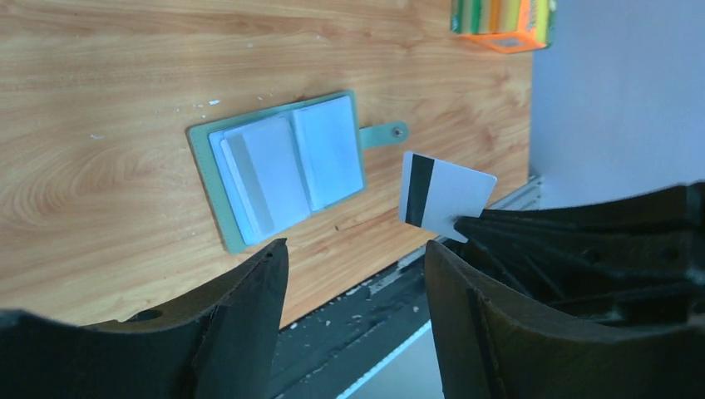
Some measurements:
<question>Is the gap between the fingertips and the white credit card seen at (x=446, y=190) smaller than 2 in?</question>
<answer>no</answer>
